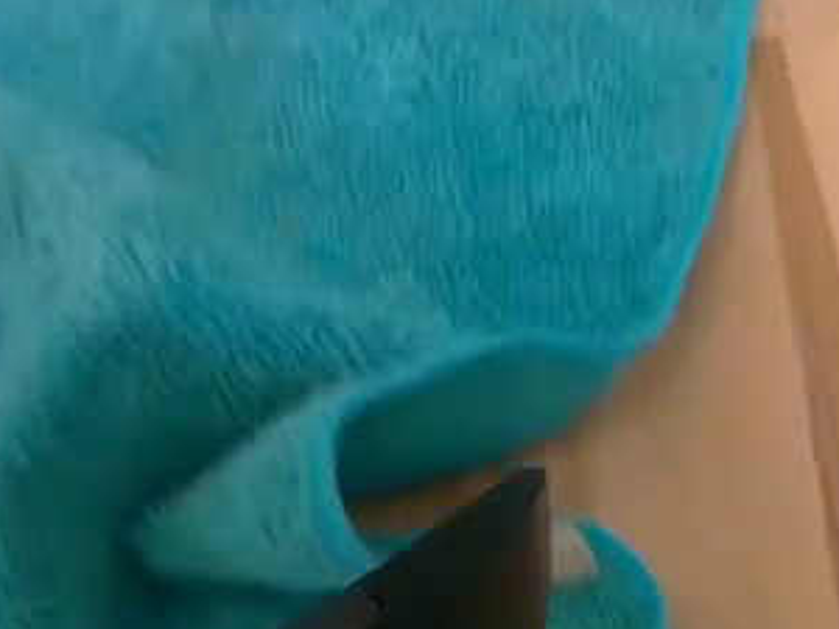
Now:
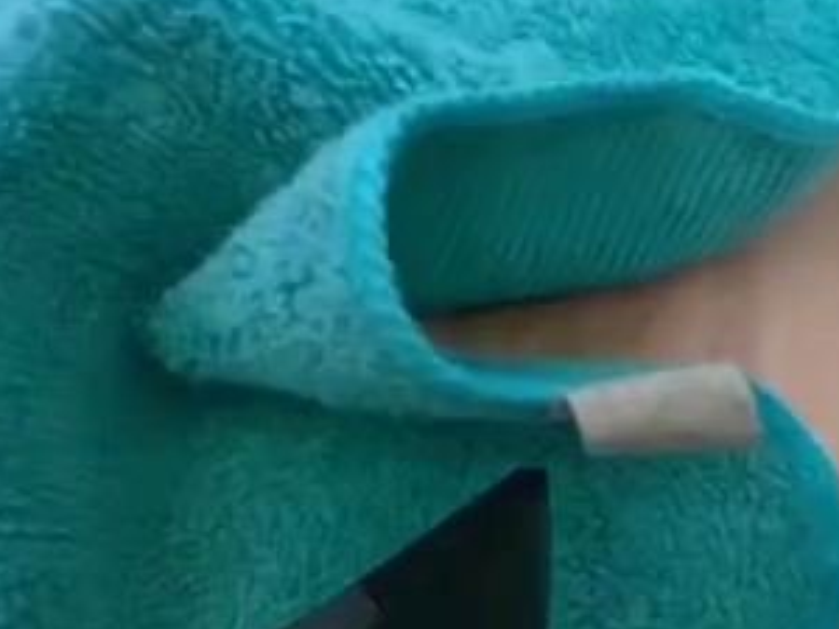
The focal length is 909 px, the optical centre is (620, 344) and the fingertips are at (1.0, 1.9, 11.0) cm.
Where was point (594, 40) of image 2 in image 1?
[447, 268]
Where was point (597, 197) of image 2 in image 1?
[469, 416]
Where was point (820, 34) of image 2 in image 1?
[612, 251]
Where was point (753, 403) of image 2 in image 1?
[587, 548]
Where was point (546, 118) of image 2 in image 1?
[439, 385]
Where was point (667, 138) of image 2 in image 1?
[516, 374]
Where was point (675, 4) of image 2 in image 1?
[504, 233]
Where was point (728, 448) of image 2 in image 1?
[577, 580]
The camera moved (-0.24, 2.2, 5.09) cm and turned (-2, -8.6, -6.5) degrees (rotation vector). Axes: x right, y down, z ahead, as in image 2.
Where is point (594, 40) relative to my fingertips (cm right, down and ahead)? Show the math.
Same point in image 1: (447, 268)
Lens distortion: small
Corrected for the turn = (447, 268) rotated by (2, 8.6, 6.5) degrees = (596, 226)
Shift in y = 226 - 40 = 186 px
Pixels from centre = 226 - 344 = -118 px
Depth = (focal length × move down - pixels from centre × move ahead) / shift = (909 × 2.2 - (-118) × 5.09) / 186 = (1999.8 - (-600.62)) / 186 = 2600.42 / 186 = 14.0 cm
Right of the camera = (x - centre x) × depth / focal length = (594 - 620) × 14.0 / 909 = -0.4 cm
Down from the camera = (y - centre y) × depth / focal length = (40 - 344) × 14.0 / 909 = -4.7 cm
From the fingertips = (right, down, depth) - fingertips = (-0.4, -4.7, 14.0) - (1.0, 1.9, 11.0) = (-1.4, -6.6, 3.0) cm
Between the fingers? no
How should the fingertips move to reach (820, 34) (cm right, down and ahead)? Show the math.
Same point in image 1: (612, 251)
Lens distortion: small
Corrected for the turn = (612, 251) rotated by (2, 8.6, 6.5) degrees = (762, 225)
Shift in y = 225 - 34 = 191 px
Pixels from centre = 225 - 344 = -119 px
Depth = (focal length × move down - pixels from centre × move ahead) / shift = (909 × 2.2 - (-119) × 5.09) / 191 = (1999.8 - (-605.71)) / 191 = 2605.51 / 191 = 13.6 cm
Right of the camera = (x - centre x) × depth / focal length = (820 - 620) × 13.6 / 909 = 3.0 cm
Down from the camera = (y - centre y) × depth / focal length = (34 - 344) × 13.6 / 909 = -4.6 cm
From the fingertips = (right, down, depth) - fingertips = (3.0, -4.6, 13.6) - (1.0, 1.9, 11.0) = (2.0, -6.5, 2.6) cm
Between the fingers? no
